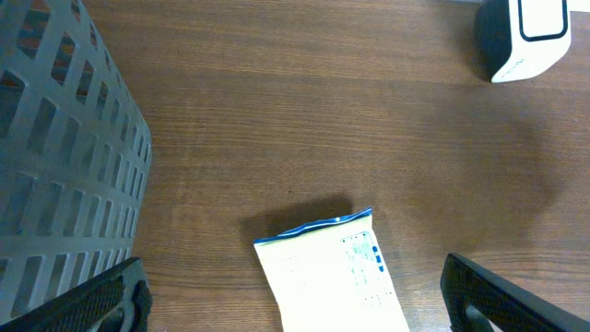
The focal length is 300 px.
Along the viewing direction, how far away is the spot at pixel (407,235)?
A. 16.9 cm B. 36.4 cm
B
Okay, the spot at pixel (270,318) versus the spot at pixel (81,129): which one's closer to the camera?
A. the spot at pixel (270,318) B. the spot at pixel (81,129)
B
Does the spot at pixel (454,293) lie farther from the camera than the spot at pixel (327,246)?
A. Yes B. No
B
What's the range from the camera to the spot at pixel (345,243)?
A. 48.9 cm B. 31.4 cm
B
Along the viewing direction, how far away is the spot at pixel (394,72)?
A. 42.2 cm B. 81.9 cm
A
